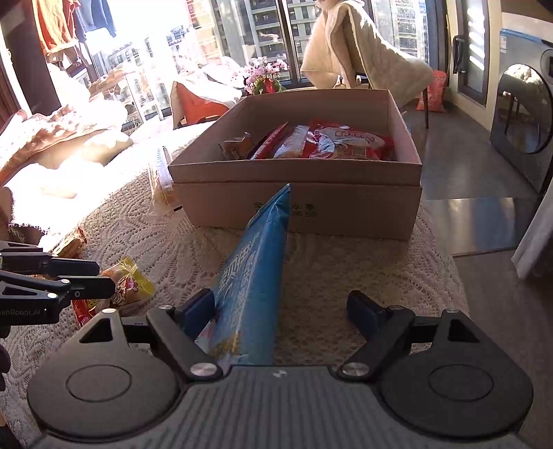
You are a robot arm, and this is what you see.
From this vantage point, how far off is pixel (309, 65)?
A: 0.85 meters B: 5.17 meters C: 2.83 meters D: 1.55 meters
=> D
nearer the camera? pixel (183, 224) or pixel (211, 102)
A: pixel (183, 224) B: pixel (211, 102)
=> A
What is the Euclidean distance between pixel (309, 65) and pixel (233, 29)?
A: 2.19 meters B: 1.41 meters
=> B
Between pixel (292, 60) and pixel (285, 134), which is nearer the lens?
A: pixel (292, 60) B: pixel (285, 134)
=> B
